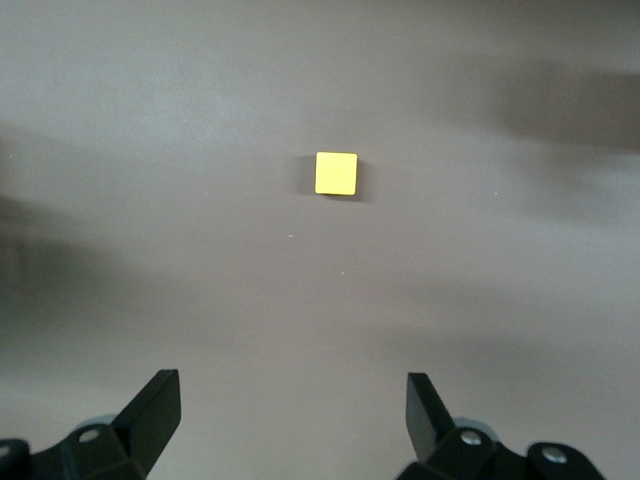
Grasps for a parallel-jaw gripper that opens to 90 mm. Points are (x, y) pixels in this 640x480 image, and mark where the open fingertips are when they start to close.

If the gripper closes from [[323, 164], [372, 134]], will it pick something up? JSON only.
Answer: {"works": false, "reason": "finger_hits_object"}

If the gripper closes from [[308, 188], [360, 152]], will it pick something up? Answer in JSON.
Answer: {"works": true}

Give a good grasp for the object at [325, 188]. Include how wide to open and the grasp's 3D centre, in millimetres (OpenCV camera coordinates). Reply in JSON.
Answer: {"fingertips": [[310, 172], [363, 174]], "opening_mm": 69, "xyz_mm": [18, -88, 504]}

